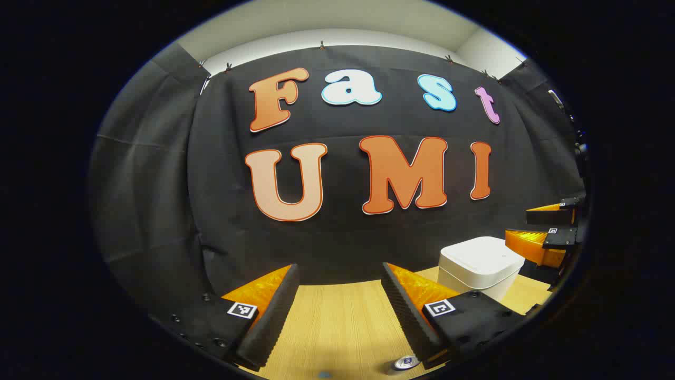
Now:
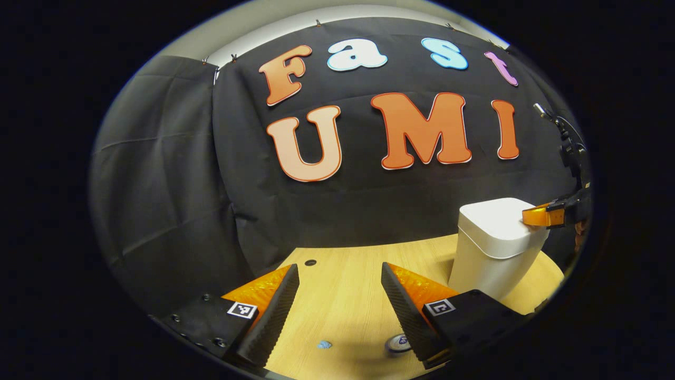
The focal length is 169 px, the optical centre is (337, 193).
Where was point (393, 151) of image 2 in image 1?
[375, 196]
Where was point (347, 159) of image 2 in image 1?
[328, 201]
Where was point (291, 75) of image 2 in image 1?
[281, 100]
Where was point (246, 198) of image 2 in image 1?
[215, 229]
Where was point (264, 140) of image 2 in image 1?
[240, 170]
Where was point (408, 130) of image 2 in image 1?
[391, 176]
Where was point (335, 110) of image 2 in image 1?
[322, 148]
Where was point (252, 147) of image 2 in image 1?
[226, 175]
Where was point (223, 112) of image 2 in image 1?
[203, 129]
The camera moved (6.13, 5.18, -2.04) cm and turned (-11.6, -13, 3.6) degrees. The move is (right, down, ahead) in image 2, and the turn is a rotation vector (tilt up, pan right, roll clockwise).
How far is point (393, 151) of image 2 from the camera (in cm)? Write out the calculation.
In image 1: (375, 196)
Lens distortion: too large to triangulate
Estimated depth ≈ 55.5 cm
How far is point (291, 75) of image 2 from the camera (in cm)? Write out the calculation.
In image 1: (281, 100)
Lens distortion: too large to triangulate
Estimated depth ≈ 55.9 cm
